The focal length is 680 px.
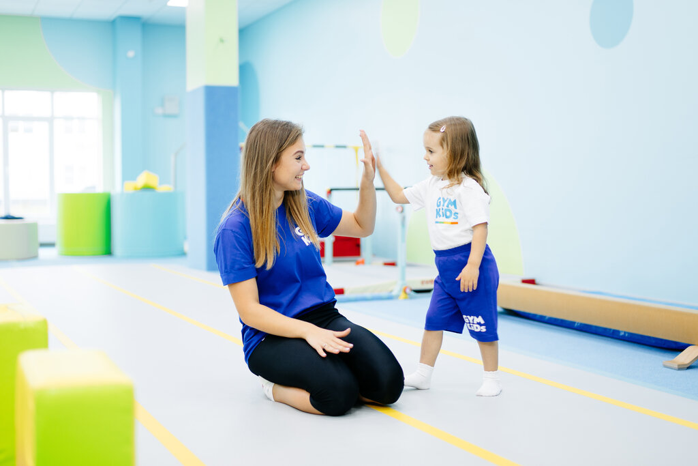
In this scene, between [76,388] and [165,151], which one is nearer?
[76,388]

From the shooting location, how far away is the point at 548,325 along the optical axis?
4.22 meters

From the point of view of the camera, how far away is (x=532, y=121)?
17.5 feet

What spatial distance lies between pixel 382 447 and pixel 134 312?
107 inches

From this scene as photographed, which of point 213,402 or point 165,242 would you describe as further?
point 165,242

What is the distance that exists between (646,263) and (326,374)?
299 centimetres

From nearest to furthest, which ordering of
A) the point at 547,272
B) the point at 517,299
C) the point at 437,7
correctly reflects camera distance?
the point at 517,299 < the point at 547,272 < the point at 437,7

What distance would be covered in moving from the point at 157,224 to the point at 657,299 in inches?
226

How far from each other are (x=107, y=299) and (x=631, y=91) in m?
3.87

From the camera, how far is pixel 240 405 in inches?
96.3

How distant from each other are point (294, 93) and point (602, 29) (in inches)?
217

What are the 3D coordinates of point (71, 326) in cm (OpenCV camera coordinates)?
(-157, 53, 381)

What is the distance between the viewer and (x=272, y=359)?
2373 millimetres

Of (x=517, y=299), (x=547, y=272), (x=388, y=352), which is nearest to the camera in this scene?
(x=388, y=352)

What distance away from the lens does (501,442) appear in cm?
208

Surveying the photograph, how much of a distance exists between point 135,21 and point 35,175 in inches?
118

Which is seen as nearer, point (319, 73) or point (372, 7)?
point (372, 7)

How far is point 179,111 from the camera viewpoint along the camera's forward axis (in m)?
11.4

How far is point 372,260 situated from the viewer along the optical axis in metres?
7.01

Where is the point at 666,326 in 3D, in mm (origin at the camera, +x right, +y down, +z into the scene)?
(1606, 472, 3412)

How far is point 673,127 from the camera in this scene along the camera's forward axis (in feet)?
13.9

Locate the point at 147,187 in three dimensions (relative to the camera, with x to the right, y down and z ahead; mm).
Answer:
(-2434, -544, 8164)

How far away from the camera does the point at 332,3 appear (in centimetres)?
838
